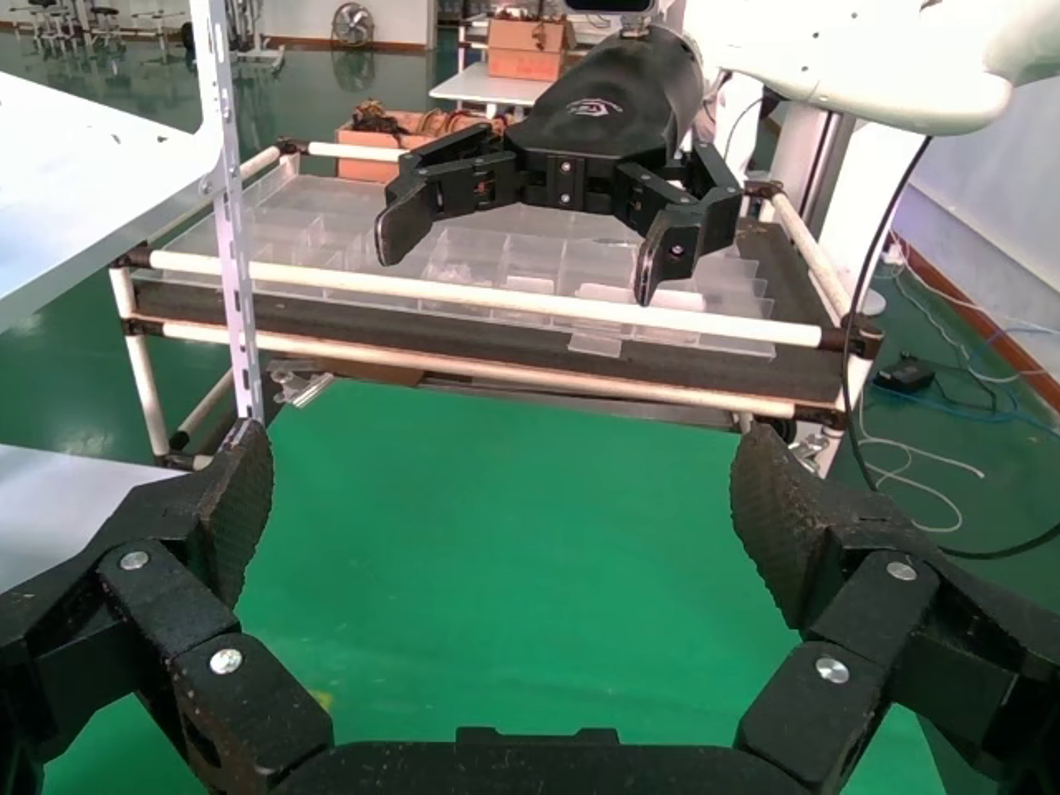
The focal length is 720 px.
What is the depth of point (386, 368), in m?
1.09
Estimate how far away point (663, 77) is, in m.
0.37
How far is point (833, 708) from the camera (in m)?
0.08
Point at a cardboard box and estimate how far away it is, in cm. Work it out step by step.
Position in the image: (530, 45)
Edge pixels: (489, 50), (567, 50)
Size in the image = 567 - 489 = 78 px
Physical size ~ 38.3 cm
Distance = focal length * physical size / size in the image = 720 * 38.3 / 78 = 353.5 cm
